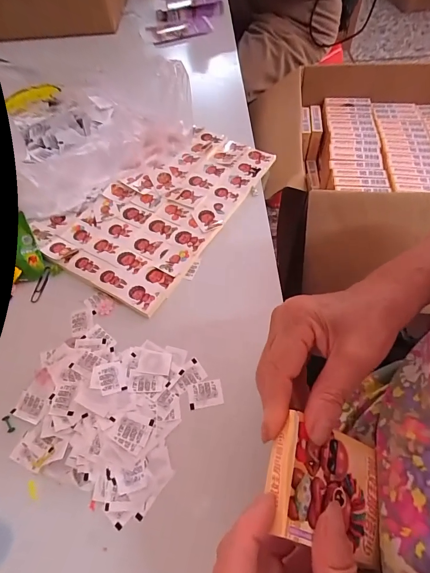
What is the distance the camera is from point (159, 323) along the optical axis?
13.87 inches

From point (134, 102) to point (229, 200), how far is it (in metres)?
0.60

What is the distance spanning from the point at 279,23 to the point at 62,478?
1058 millimetres

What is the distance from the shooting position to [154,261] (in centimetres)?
38.8

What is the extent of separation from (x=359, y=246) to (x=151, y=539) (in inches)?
16.31

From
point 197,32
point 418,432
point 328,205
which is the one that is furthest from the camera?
point 197,32

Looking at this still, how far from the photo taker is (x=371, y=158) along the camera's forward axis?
60.5cm

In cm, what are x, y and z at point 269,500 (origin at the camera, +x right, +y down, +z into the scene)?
(3.0, 11.7, 18.3)

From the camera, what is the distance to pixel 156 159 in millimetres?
477

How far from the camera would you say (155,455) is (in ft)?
0.94

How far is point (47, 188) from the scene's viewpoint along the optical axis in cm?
36.5

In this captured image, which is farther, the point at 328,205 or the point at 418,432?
the point at 328,205

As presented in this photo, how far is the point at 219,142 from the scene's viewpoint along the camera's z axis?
49.6 centimetres

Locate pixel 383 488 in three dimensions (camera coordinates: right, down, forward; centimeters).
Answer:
(10.8, 12.9, 21.4)

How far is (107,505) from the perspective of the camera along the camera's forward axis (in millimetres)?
269

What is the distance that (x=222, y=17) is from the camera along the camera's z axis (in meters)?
0.72

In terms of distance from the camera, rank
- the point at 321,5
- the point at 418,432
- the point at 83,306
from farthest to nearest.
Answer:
the point at 321,5, the point at 83,306, the point at 418,432

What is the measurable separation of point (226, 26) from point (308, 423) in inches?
32.02

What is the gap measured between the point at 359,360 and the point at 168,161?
383mm

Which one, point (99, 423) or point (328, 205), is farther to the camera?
point (328, 205)

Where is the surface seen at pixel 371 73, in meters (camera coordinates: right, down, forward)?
(0.301, -0.409, 0.646)

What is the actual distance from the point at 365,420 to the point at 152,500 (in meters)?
0.18
